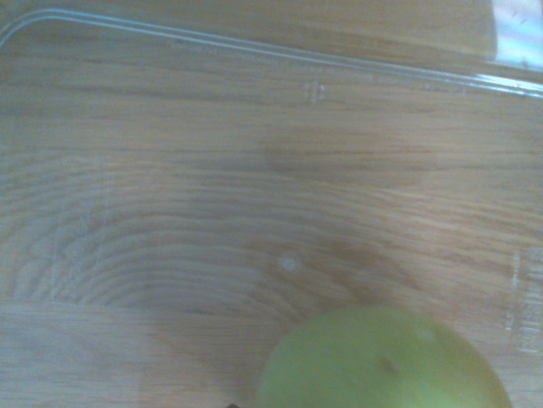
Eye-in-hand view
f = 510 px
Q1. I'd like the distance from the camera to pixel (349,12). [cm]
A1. 18.4

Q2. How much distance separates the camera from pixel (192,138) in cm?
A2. 18.0

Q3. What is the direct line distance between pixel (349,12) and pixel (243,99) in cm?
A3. 4.9

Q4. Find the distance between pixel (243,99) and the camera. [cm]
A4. 18.1

